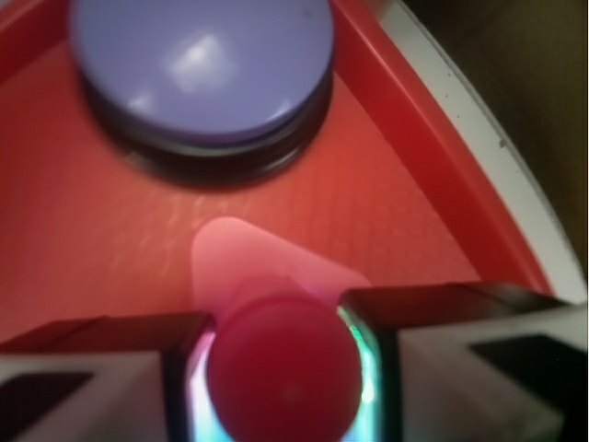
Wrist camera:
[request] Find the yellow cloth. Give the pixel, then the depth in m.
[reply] No yellow cloth in view, so I can't say.
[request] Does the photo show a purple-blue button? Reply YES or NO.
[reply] YES
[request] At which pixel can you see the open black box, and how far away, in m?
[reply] I can't find the open black box in this picture.
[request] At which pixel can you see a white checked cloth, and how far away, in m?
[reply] I can't tell, because I don't see any white checked cloth.
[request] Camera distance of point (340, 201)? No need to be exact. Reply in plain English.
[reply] Estimated at 0.12 m.
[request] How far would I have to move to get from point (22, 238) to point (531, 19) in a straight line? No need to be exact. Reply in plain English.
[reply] Roughly 0.22 m.
